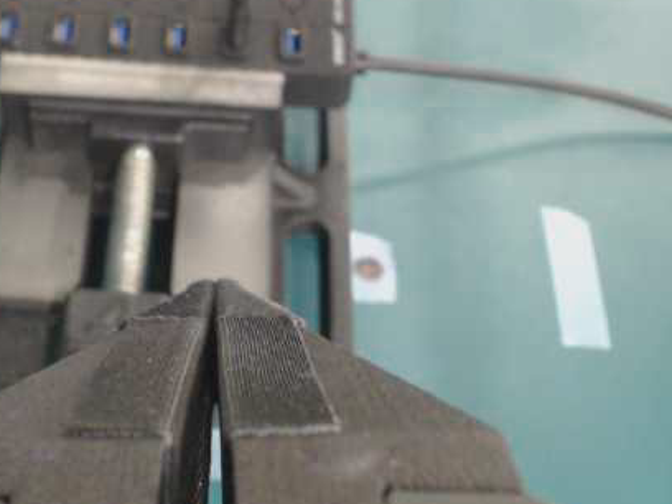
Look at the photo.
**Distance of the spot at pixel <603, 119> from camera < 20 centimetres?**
No.

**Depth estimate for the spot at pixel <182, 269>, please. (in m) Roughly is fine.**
It's about 0.36 metres away.

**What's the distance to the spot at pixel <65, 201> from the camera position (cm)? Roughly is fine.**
Roughly 37 centimetres.

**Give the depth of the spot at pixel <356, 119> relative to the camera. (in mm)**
The spot at pixel <356, 119> sits about 440 millimetres away.

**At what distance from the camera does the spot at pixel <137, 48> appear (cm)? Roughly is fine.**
38 centimetres.

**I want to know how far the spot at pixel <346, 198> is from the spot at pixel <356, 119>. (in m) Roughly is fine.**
Roughly 0.05 metres in a straight line.

